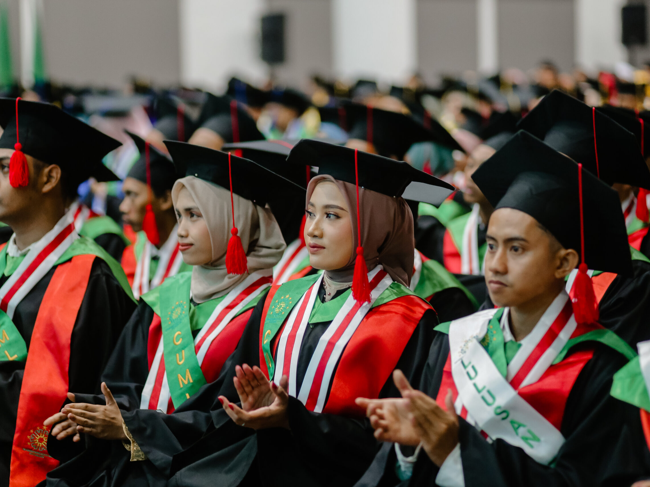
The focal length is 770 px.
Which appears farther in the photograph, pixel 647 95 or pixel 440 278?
pixel 647 95

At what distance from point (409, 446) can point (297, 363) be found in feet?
1.78

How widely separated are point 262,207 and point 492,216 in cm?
123

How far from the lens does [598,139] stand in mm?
2988

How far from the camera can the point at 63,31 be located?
51.4ft

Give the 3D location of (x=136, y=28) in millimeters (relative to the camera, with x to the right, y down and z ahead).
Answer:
(-4012, -4573, 16312)

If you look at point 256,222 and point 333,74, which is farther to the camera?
point 333,74

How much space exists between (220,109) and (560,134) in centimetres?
307

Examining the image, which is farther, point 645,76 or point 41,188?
point 645,76

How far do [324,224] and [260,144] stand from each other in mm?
1175

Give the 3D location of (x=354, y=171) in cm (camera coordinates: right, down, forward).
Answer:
(10, -25, 271)

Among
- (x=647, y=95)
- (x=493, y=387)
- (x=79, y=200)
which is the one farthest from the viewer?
(x=647, y=95)

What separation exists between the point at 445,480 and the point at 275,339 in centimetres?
88

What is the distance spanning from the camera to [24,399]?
9.94 feet

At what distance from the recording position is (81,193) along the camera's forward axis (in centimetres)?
641

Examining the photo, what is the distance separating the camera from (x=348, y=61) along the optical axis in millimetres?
17417

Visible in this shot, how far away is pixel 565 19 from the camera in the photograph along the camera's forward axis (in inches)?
806

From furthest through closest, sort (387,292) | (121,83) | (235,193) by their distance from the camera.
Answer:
(121,83) > (235,193) > (387,292)

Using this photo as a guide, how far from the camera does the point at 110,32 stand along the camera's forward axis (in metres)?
16.1

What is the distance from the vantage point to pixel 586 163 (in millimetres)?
3045

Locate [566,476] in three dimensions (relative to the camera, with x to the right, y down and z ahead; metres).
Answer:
(0.65, 0.63, 2.10)

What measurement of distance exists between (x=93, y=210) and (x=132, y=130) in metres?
3.11

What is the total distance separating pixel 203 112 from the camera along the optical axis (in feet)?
19.4
